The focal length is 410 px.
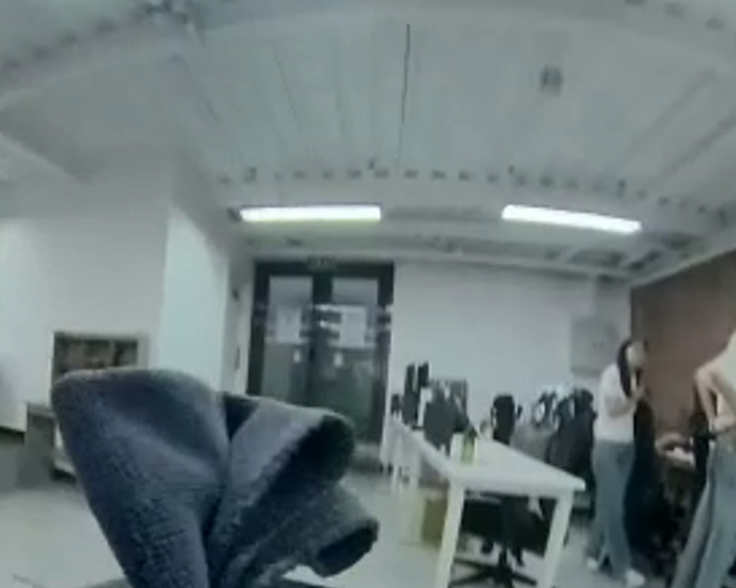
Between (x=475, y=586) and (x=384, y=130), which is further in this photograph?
(x=384, y=130)

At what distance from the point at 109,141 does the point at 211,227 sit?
1.33 meters

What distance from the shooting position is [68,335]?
271.0 cm

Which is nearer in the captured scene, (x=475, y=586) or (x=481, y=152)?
(x=475, y=586)

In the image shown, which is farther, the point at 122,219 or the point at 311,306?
the point at 311,306

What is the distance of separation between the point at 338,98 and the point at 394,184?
1.24 m

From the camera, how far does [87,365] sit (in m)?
2.66

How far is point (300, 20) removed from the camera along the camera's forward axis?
71.37 inches

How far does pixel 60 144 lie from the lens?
275.0 cm

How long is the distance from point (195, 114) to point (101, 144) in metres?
0.94

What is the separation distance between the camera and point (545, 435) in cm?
337.7

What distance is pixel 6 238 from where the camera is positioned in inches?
116.56

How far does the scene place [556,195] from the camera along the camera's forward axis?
12.999 ft

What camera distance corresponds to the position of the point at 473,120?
3.07 metres

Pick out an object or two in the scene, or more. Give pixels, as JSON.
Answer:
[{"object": "cloth", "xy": [187, 513]}]

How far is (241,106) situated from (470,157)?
189.2cm

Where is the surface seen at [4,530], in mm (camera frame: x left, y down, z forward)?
(2046, 1364, 1431)

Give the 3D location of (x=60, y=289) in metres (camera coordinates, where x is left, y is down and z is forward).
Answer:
(2.617, -0.147, 2.862)
